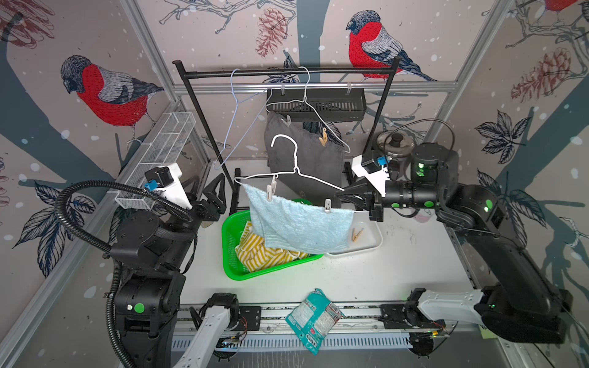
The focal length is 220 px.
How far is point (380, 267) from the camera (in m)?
0.858
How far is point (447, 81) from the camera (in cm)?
94.7
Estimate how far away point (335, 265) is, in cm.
87.0
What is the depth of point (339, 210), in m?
0.546
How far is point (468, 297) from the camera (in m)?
0.518
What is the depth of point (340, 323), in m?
0.741
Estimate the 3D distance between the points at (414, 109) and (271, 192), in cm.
86.8
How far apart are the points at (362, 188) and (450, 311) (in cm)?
39.6
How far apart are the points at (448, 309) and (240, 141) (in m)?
0.754
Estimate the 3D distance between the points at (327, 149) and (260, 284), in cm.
55.5
